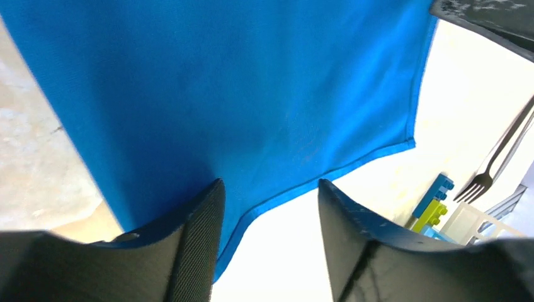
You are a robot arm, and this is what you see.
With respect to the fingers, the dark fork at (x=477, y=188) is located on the right.
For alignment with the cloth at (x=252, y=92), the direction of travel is left.
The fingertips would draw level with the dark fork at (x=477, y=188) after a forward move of 141 millimetres.
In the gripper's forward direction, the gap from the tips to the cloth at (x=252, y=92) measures 37 millimetres.
